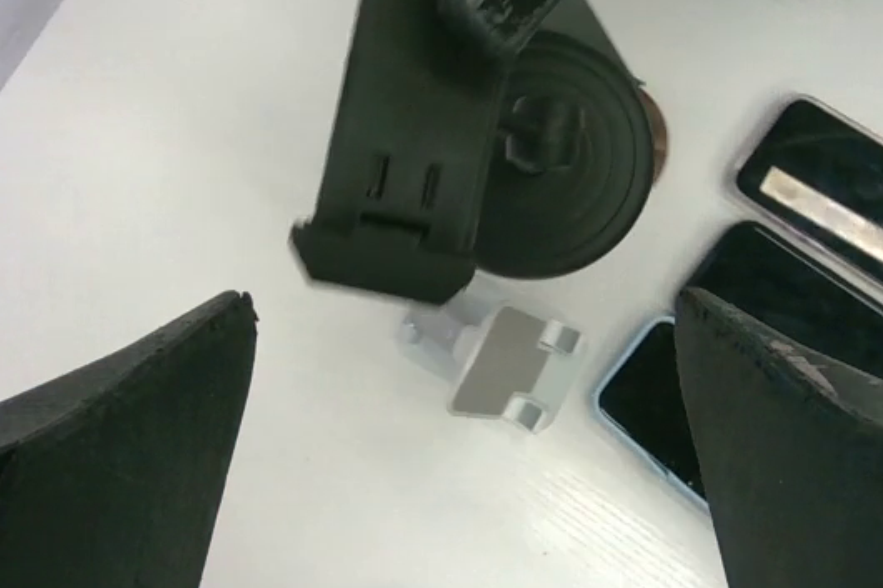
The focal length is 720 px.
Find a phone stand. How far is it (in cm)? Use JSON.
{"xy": [505, 352], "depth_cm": 38.7}
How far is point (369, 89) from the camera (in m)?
0.12
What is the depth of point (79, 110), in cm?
55.8
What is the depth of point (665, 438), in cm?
41.9
